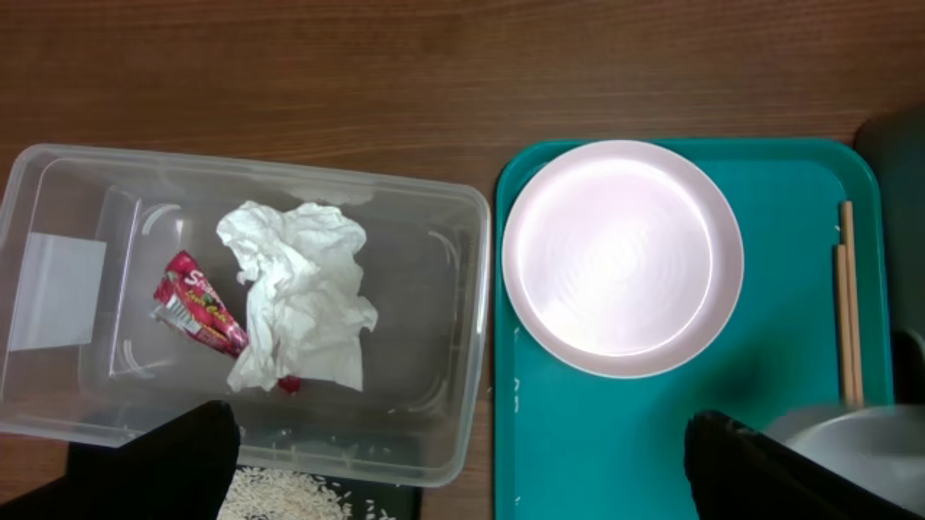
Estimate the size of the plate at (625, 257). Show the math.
Actual size ≈ 18.8 cm
Edge pixels: (537, 173), (707, 344)
Size in the image = √((707 − 537)² + (344 − 173)²) = 241 px
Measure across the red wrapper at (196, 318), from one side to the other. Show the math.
Actual size ≈ 7.2 cm
Edge pixels: (165, 275), (219, 351)
Size in the image = √((219 − 165)² + (351 − 275)²) = 93 px
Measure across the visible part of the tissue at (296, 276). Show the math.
Actual size ≈ 12.5 cm
Edge pixels: (292, 211), (304, 377)
Size in the image = √((304 − 292)² + (377 − 211)²) = 166 px
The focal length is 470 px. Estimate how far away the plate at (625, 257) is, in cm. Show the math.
Distance = focal length × actual size ÷ size in the image = 470 × 18.8 ÷ 241 = 36.7 cm
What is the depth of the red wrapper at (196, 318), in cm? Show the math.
Distance = focal length × actual size ÷ size in the image = 470 × 7.2 ÷ 93 = 36.4 cm
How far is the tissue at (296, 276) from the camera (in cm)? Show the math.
Distance = focal length × actual size ÷ size in the image = 470 × 12.5 ÷ 166 = 35.4 cm
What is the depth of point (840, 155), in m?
0.38
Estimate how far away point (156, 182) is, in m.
0.36
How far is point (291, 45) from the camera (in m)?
0.42
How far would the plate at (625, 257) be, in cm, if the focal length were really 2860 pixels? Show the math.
Distance = focal length × actual size ÷ size in the image = 2860 × 18.8 ÷ 241 = 223.1 cm
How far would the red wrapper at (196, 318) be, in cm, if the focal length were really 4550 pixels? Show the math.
Distance = focal length × actual size ÷ size in the image = 4550 × 7.2 ÷ 93 = 352.3 cm
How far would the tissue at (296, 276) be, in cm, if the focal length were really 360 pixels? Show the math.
Distance = focal length × actual size ÷ size in the image = 360 × 12.5 ÷ 166 = 27.1 cm
